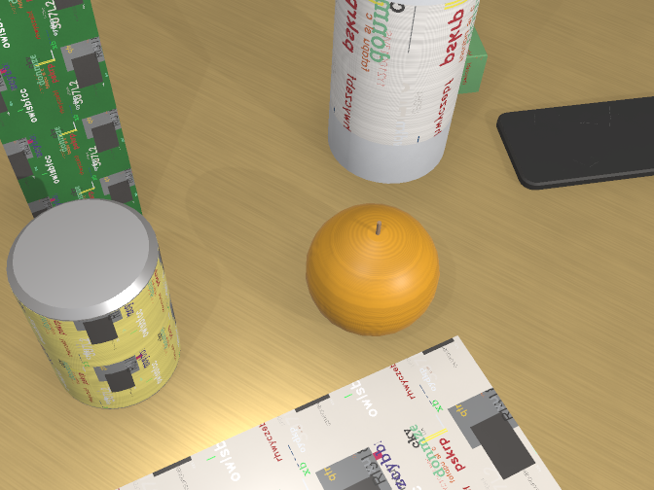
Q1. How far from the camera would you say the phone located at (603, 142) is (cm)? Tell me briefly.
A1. Roughly 59.4 cm.

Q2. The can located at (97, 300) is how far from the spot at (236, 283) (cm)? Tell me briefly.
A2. They're about 14.8 cm apart.

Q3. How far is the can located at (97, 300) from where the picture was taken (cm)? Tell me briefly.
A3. 38.1 cm from the camera.

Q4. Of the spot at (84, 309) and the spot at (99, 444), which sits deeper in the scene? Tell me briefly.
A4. The spot at (99, 444) is the farther one.

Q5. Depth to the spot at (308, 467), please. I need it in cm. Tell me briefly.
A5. 45.0 cm or so.

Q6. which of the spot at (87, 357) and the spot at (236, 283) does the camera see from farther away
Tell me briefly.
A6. The spot at (236, 283), it's more distant.

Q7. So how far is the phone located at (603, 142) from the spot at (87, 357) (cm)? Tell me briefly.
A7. ~40.0 cm

